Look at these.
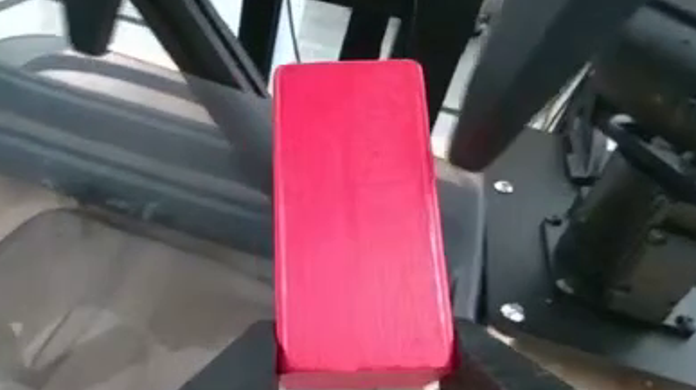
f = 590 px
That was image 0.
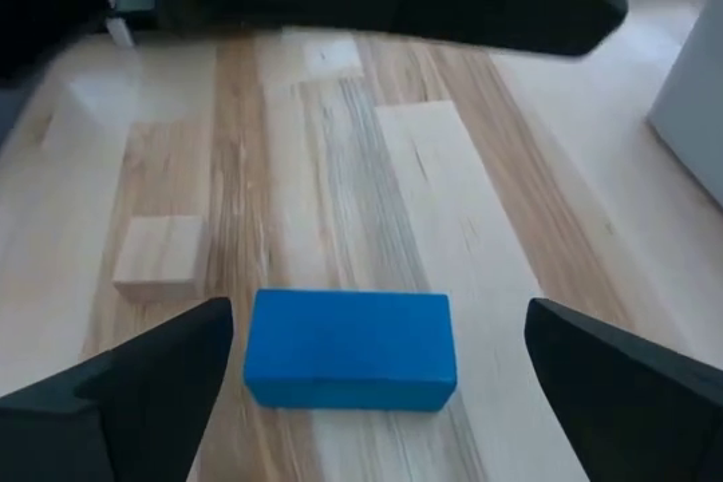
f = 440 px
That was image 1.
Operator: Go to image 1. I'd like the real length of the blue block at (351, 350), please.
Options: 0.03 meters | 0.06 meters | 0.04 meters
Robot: 0.06 meters
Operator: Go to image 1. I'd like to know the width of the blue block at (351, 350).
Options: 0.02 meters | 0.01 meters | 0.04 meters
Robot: 0.04 meters
